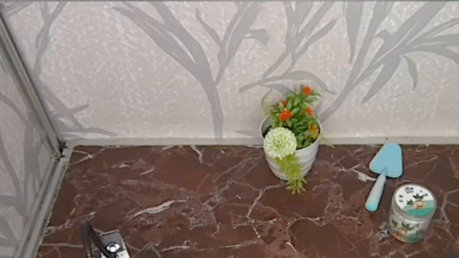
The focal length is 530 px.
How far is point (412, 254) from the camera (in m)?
1.050
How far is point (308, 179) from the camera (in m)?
1.171
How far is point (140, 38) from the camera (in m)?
1.072
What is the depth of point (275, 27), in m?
1.058
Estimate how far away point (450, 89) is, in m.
1.190
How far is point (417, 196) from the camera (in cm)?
103.2
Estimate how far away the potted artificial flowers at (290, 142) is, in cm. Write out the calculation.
Edge pixels: (290, 93), (290, 192)
Actual size ≈ 20.5 cm
Size in the image = 192 - 93 = 99 px
Depth = focal length * actual size / size in the image = 530 * 20.5 / 99 = 109.7 cm
